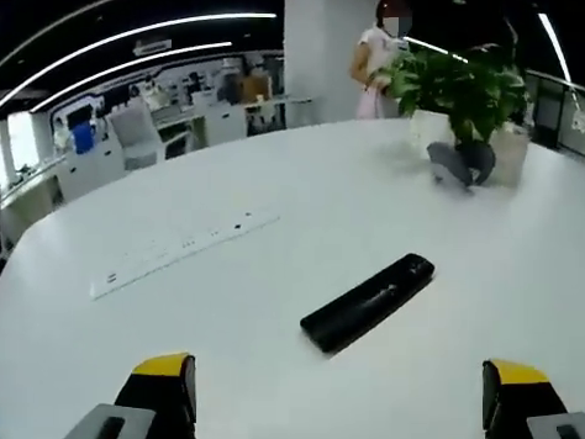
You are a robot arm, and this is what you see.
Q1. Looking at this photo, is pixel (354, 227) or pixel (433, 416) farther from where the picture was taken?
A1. pixel (354, 227)

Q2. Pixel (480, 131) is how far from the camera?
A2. 42.6 centimeters

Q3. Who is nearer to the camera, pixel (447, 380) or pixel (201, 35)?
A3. pixel (447, 380)

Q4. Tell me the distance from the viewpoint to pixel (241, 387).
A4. 17.2 centimeters

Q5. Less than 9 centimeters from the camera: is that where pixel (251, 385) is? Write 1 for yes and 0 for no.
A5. 0

